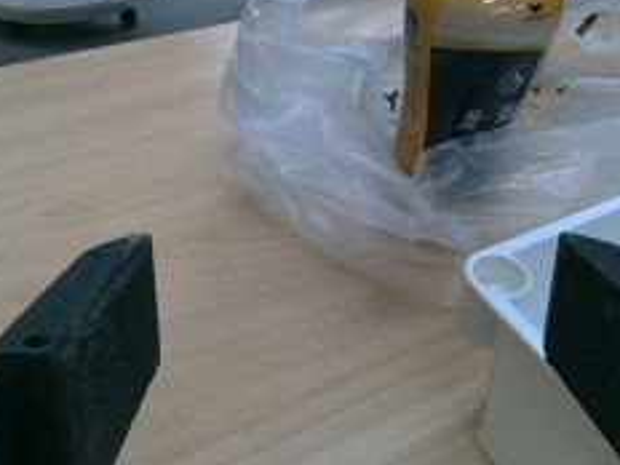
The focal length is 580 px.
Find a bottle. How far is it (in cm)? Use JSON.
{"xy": [474, 44], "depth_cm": 20.6}
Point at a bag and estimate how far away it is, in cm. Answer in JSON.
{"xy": [327, 145], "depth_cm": 21.2}
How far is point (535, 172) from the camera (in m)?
0.194
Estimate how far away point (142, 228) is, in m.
0.299
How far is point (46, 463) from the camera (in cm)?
6.9
